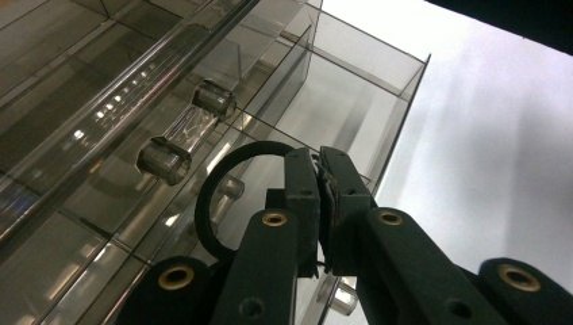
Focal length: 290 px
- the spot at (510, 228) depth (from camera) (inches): 7.1
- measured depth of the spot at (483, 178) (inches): 7.7
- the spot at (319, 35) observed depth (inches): 6.6
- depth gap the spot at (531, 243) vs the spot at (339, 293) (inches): 3.3
